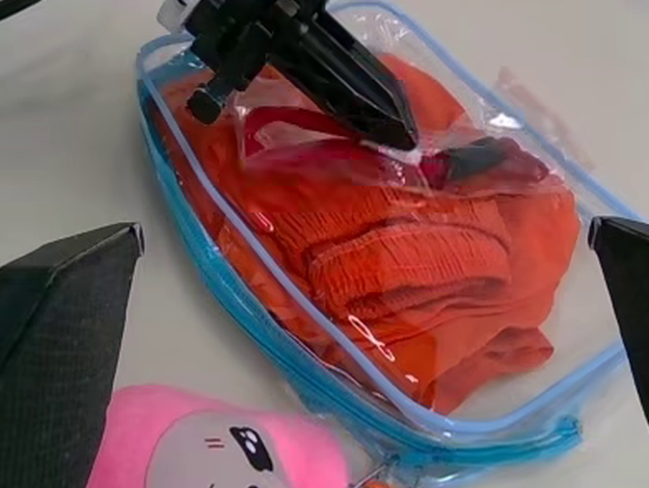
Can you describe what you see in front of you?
A clear plastic pouch with blue edging lies on a pale surface, holding folded orange fabric with a gathered, elastic-looking section and a dark red item in a clear wrapper. A pink plush-looking object with a cartoon face is near the bottom of the view. Dark gripper parts show at the left and right edges, and a black pointed device reaches over the pouch from the top.
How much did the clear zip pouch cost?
I can't tell from the photo.
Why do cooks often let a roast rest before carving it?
Resting helps the meat hold on to its juices when it is sliced.
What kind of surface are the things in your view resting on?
A plain, pale, off-white surface.
Judge whether the crumpled bright orange cloth located at (402,253) lies more than 200 millimeters away from the camera. True or false?
True
